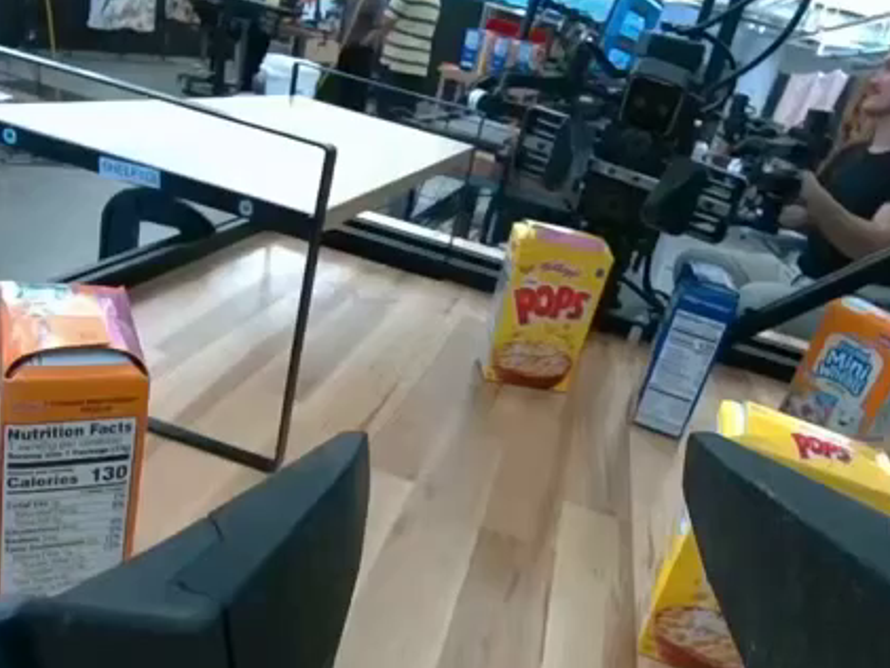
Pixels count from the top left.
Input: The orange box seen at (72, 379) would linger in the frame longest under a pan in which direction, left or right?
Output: Left
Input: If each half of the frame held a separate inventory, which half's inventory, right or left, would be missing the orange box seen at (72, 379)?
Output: Right
